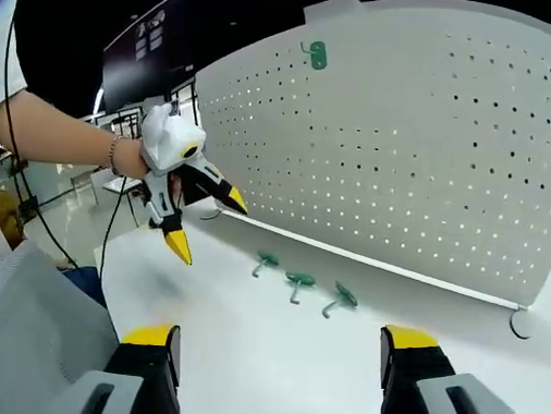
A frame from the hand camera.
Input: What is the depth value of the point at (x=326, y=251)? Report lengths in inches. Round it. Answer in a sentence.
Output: Along the camera's viewing axis, the point at (x=326, y=251) is 15 inches out.
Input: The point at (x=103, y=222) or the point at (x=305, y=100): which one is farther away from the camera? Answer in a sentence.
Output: Between the point at (x=103, y=222) and the point at (x=305, y=100), the more distant from the lens is the point at (x=103, y=222).
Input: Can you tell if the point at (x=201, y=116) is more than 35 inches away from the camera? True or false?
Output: false
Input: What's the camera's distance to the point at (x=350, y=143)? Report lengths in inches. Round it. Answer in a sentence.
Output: Measured from the camera, the point at (x=350, y=143) is 12 inches away.
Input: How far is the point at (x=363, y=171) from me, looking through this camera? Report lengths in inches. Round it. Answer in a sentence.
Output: The point at (x=363, y=171) appears at a camera distance of 12 inches.
